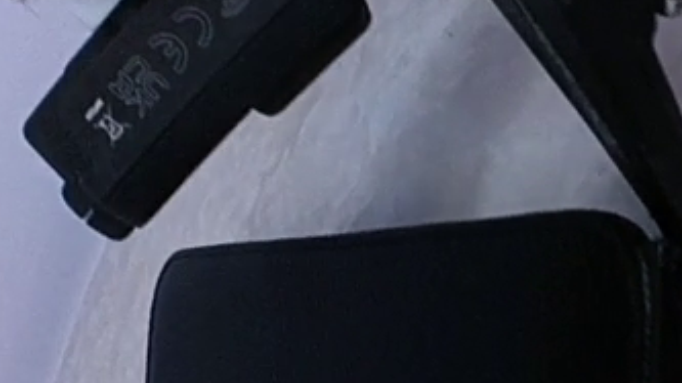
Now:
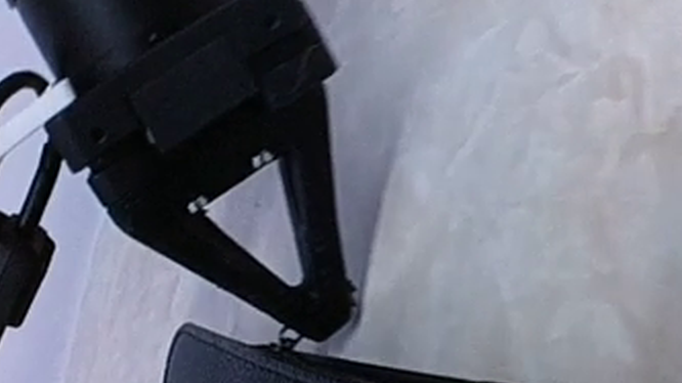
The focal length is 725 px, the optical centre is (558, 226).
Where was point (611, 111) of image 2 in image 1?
out of view
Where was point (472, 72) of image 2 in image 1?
out of view
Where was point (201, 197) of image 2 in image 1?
moved
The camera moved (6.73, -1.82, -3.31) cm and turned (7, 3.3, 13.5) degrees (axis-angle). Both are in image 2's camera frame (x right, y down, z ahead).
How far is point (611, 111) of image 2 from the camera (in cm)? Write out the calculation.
In image 1: out of view, so can't triangulate
Depth ≈ 18.5 cm
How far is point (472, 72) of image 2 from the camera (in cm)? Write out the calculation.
In image 1: out of view, so can't triangulate
Depth ≈ 22.9 cm
